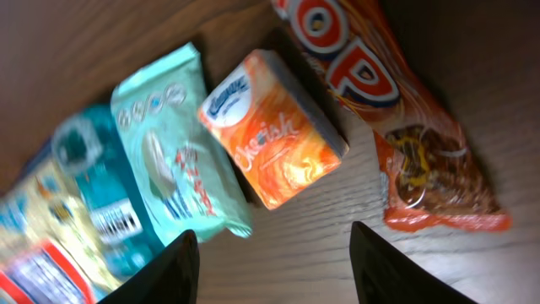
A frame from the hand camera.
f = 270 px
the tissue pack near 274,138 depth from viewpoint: 13.7 cm.
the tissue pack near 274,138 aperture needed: 6.9 cm.
